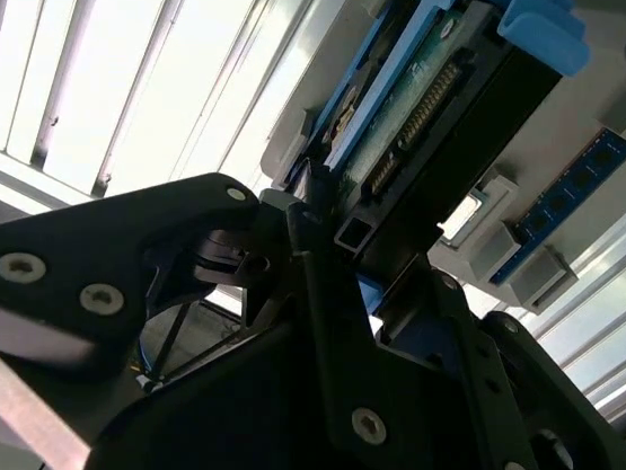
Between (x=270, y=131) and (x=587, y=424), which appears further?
(x=270, y=131)

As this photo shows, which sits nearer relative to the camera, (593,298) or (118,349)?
(118,349)

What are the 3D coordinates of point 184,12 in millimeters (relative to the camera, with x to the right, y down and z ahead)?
(-67, -117, 234)

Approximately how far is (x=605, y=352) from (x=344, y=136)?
0.306 metres

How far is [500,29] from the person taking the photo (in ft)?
0.297

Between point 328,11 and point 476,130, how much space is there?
16.0 cm

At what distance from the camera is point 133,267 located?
0.077 metres

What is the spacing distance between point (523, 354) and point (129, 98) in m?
0.245

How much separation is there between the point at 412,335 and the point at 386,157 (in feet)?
0.151

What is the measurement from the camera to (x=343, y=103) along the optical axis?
19.4 centimetres

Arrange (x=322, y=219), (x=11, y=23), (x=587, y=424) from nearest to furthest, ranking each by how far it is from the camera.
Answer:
(x=587, y=424)
(x=322, y=219)
(x=11, y=23)

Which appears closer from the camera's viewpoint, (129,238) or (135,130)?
(129,238)

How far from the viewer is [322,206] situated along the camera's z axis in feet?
0.425

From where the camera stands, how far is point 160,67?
25.0 cm

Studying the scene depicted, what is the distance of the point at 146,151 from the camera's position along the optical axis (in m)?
0.277

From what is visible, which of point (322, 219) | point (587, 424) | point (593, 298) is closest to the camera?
point (587, 424)

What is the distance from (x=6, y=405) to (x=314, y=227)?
0.233ft

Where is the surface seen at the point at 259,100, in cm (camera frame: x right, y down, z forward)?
(-3.0, -7.6, 25.5)

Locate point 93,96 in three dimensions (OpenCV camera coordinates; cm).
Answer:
(-12.8, -8.1, 26.1)

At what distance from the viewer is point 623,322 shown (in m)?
0.322

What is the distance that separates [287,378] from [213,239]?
4.3 cm

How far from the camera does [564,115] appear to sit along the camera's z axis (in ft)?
0.777

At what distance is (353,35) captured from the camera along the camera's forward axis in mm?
227
